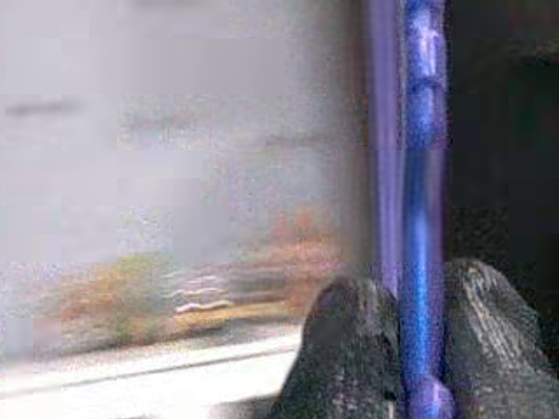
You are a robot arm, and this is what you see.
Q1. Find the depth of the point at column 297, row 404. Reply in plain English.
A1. The camera is separated from the point at column 297, row 404 by 68 millimeters.

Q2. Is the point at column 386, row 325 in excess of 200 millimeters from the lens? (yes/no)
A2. No

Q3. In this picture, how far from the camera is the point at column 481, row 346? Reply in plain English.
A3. Looking through the camera, the point at column 481, row 346 is about 74 millimeters away.

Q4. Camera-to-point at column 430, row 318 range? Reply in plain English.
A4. The point at column 430, row 318 is at a depth of 80 millimeters.

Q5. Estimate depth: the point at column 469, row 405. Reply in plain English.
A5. The range from the camera to the point at column 469, row 405 is 68 millimeters.

